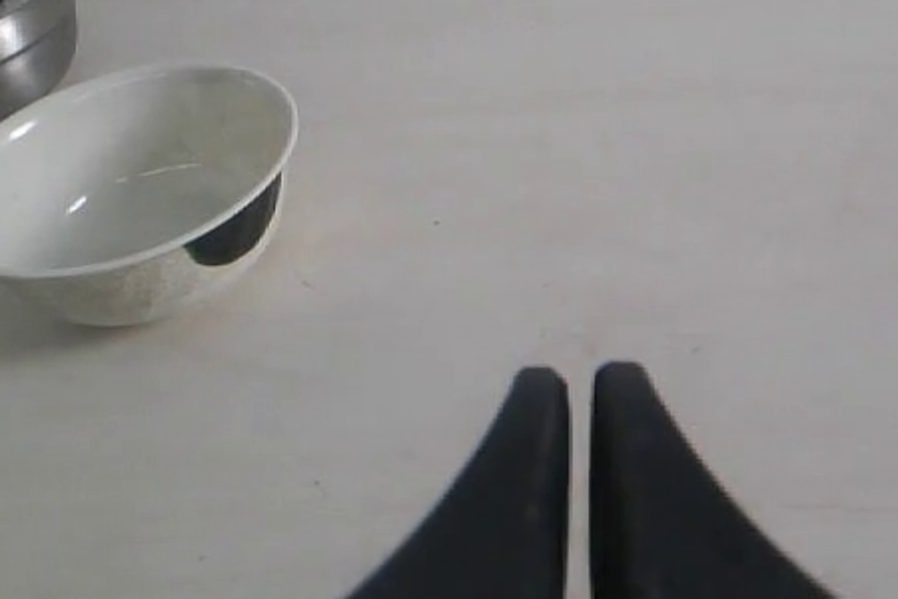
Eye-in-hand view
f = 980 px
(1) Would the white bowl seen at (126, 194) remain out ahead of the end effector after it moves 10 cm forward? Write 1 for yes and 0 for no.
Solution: 1
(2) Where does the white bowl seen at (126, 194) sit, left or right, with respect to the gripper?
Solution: Should be left.
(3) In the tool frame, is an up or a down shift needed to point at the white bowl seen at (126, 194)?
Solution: It's down in the gripper's frame.
